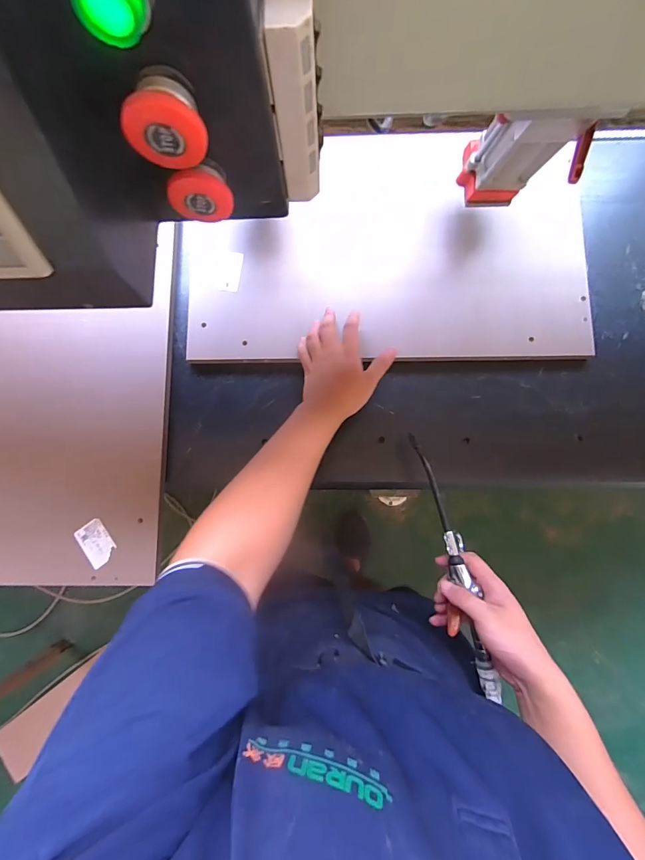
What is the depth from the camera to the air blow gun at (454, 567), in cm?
46.9
